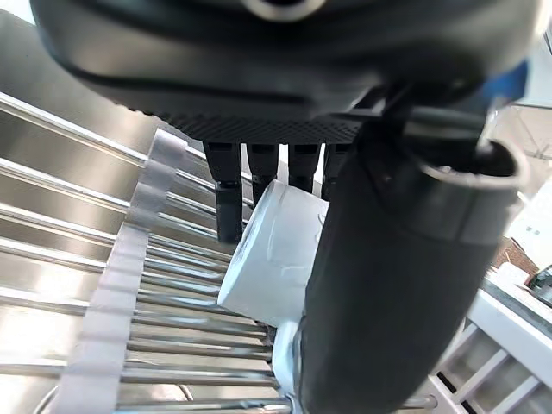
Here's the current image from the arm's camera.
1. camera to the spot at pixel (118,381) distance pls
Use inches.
about 3.3 in
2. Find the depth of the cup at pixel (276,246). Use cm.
about 10.5 cm
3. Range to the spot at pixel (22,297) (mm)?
about 120 mm
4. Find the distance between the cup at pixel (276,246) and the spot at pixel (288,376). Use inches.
about 1.8 in
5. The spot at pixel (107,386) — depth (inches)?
about 3.2 in
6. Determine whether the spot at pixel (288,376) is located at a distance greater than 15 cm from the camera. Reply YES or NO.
NO
